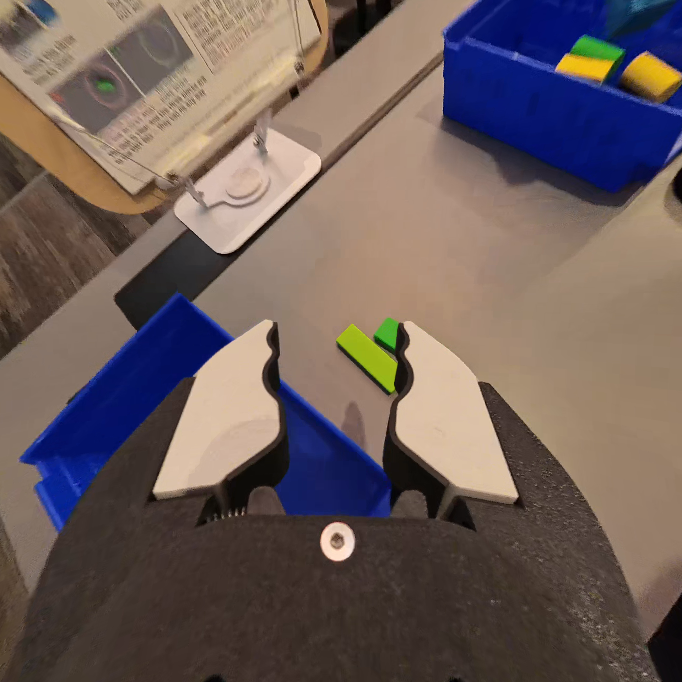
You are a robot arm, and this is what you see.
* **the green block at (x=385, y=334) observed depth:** 33 cm.
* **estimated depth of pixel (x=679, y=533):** 24 cm.
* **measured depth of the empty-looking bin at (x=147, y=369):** 32 cm.
